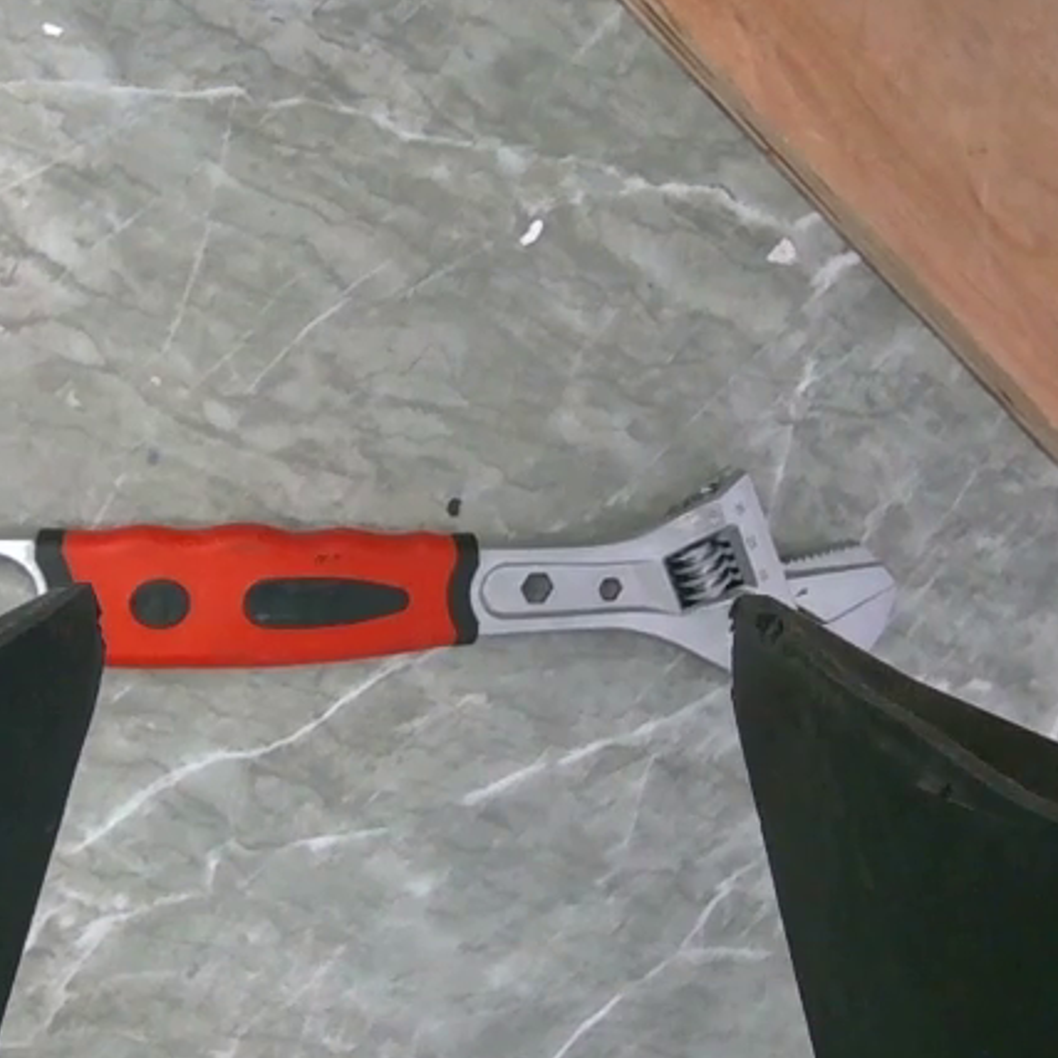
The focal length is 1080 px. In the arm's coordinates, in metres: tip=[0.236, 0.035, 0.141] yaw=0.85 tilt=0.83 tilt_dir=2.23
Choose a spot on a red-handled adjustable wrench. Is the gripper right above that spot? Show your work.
Red-handled adjustable wrench: pixel (241, 595)
Spot straight below the gripper: (321, 519)
Offset right in the image ≈ -0.021 m
Offset up in the image ≈ -0.017 m
Image right, in the arm's axes = (cos(yaw), sin(yaw)) = (cos(0.85), sin(0.85)) = (0.660, 0.751)
Image up, in the arm's axes = (-sin(yaw), cos(yaw)) = (-0.751, 0.660)
Move = offset right × image right + offset up × image up = -0.021 × (0.660, 0.751) + (-0.017) × (-0.751, 0.660) = (-0.001, -0.027) m
New position = tip + move = (0.236, 0.035) + (-0.001, -0.027) = (0.235, 0.008) m
Distance to move = √((-0.001)² + (-0.027)²) = 0.027 m
Lined up (within 0.02 m)? 0.027 ≥ 0.02, so no
